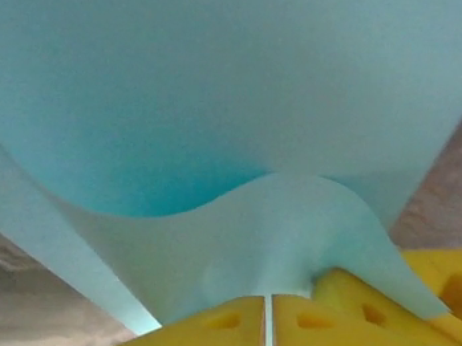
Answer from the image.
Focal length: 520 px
Operator: How far sideways must you move the gripper to be aligned with the teal paper at (239, 17) (centimeters)?
Robot: left 0.4
Operator: how much up/down does the arm need to go, in the gripper frame, to face the teal paper at (239, 17) straight on
[centimeters]
Robot: up 5.4
